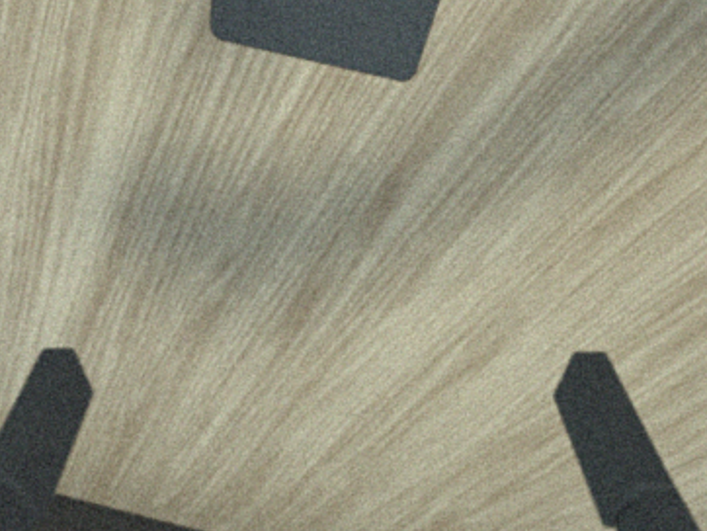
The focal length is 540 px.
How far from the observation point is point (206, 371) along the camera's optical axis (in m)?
0.58

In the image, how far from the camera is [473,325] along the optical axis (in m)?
0.55

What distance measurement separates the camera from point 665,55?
39.0 centimetres

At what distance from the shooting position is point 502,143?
0.42m

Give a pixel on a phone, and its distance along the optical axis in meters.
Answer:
(321,0), 0.349 meters

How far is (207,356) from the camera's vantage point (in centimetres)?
56.3

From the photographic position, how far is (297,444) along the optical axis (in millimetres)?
668

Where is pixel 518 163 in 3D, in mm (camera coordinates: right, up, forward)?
(127, 79, 436)

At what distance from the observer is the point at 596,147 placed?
43.0 cm

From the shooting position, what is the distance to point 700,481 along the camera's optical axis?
740 millimetres

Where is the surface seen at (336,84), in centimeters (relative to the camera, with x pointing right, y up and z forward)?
(-1.3, 12.8, 39.1)
